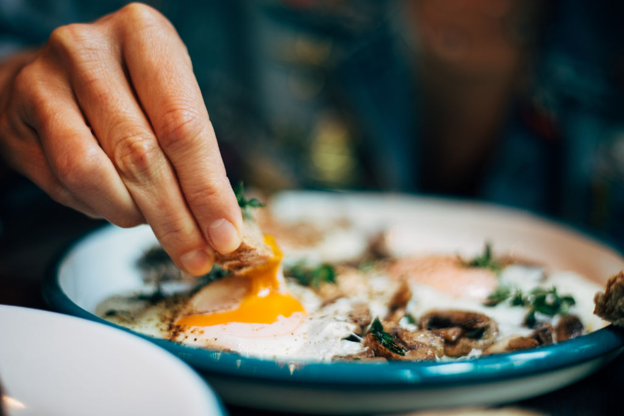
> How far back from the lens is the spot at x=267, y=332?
about 0.197 m
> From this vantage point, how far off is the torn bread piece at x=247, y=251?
about 0.199 m
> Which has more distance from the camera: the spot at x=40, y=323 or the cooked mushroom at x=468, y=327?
the cooked mushroom at x=468, y=327
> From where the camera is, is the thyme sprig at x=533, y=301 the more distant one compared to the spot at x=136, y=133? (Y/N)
Y
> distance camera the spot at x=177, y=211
about 0.188 m
